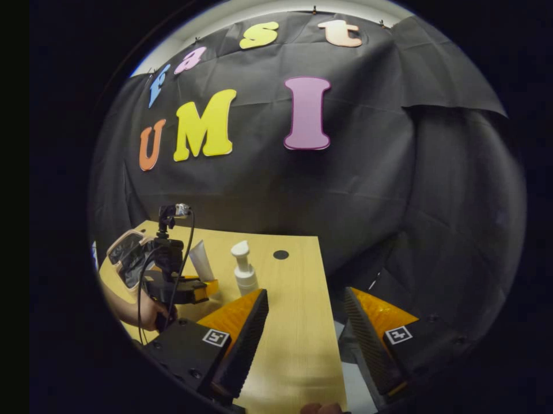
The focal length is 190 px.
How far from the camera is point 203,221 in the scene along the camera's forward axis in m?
0.844

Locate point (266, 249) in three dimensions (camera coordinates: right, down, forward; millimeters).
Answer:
(-37, 177, 691)

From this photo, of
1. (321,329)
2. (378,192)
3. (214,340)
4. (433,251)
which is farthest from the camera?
(378,192)

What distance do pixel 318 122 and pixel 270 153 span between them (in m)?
0.212

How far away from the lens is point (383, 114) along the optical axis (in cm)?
54.8

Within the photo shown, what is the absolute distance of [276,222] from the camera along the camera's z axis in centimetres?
78.2

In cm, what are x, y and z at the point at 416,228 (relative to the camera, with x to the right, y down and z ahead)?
(53.6, 8.3, 58.4)

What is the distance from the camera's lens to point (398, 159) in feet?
1.945

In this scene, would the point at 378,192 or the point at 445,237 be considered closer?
the point at 445,237

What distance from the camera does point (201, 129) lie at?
2.249 feet

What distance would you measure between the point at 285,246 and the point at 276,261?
0.101 m

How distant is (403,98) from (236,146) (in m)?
0.689

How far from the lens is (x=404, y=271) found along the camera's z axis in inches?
24.65

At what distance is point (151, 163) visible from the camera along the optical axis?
2.498 ft

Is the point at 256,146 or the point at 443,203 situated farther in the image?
the point at 256,146

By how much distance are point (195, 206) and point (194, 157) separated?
0.249 metres

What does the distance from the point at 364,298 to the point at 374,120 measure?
703 millimetres

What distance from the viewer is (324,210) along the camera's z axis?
728 mm

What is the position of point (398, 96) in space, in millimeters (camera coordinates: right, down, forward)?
(439, -510, 503)

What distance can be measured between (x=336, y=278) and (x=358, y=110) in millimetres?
861

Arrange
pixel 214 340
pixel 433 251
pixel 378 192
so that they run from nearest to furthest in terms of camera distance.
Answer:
1. pixel 214 340
2. pixel 433 251
3. pixel 378 192

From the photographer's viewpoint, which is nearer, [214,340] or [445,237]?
[214,340]

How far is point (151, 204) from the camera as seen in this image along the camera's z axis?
84.9 cm
